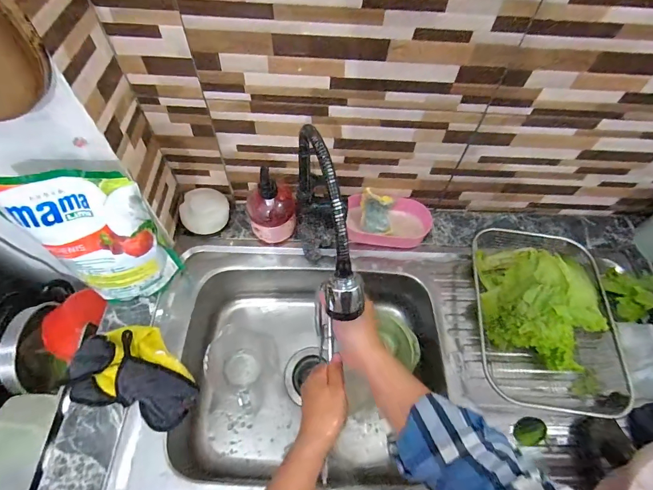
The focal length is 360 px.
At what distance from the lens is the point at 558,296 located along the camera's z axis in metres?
0.532

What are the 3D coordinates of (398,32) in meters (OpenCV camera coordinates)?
(0.085, -0.250, 0.408)

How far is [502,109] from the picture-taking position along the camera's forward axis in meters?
0.494

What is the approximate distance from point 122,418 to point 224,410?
0.585ft

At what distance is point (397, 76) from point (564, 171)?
1.181 feet

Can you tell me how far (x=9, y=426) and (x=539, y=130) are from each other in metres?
1.033

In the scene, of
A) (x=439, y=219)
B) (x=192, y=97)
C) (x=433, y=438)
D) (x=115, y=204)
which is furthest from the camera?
(x=439, y=219)

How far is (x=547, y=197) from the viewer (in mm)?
678

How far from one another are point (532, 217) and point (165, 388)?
28.31 inches

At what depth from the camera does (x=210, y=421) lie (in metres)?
0.638

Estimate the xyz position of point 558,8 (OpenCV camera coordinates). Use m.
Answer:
(0.254, -0.259, 0.377)

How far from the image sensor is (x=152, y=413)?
521mm

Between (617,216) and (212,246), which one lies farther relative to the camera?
(617,216)

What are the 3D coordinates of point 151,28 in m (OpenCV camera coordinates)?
(-0.208, -0.258, 0.413)

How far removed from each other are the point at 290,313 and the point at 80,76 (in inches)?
20.81

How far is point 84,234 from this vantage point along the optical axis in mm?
470

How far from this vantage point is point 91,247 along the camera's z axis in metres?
0.480

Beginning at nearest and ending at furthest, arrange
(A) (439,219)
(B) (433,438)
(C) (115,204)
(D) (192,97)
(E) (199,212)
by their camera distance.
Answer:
(B) (433,438)
(C) (115,204)
(D) (192,97)
(E) (199,212)
(A) (439,219)

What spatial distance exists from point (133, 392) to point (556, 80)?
716 millimetres

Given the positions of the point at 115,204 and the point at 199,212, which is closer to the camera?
the point at 115,204

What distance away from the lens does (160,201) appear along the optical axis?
0.594 meters

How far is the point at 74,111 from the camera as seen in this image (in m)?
0.386

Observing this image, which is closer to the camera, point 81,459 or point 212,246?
point 81,459
